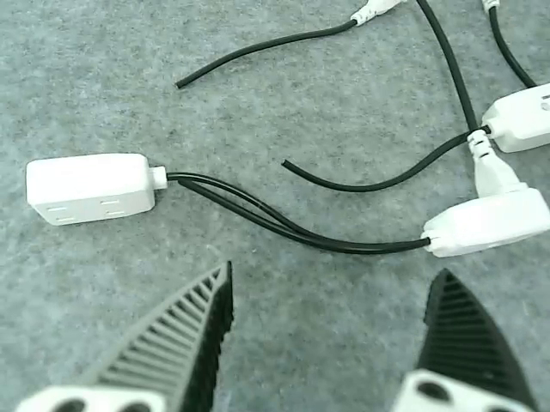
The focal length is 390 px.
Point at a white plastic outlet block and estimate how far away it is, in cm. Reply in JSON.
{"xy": [85, 186], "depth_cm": 16.7}
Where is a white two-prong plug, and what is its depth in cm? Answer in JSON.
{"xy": [491, 168], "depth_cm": 19.8}
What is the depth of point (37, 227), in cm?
18.7
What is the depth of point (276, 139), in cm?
22.0
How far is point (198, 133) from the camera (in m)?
0.22
